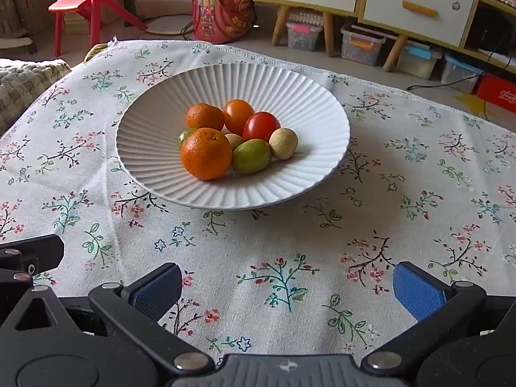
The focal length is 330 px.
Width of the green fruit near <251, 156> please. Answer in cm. 3.2 centimetres.
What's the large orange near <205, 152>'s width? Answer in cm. 3.9 centimetres.
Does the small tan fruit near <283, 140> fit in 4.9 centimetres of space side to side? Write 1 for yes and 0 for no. 1
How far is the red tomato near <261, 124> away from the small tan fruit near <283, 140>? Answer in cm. 3.0 centimetres.
